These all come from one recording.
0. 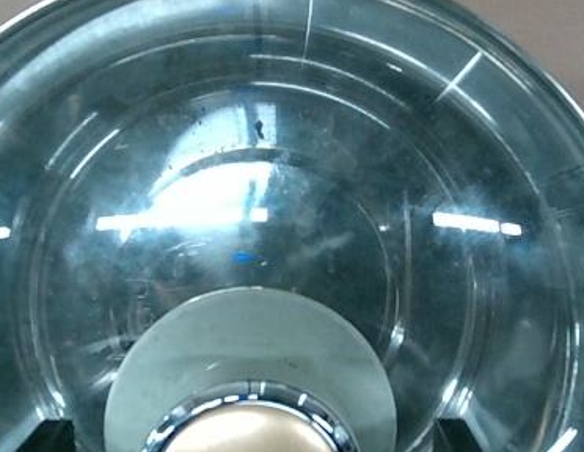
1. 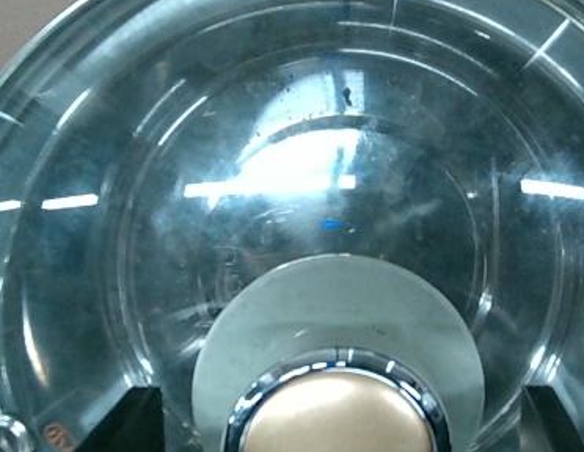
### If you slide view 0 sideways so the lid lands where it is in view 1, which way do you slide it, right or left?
right

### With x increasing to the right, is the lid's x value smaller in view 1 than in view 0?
no

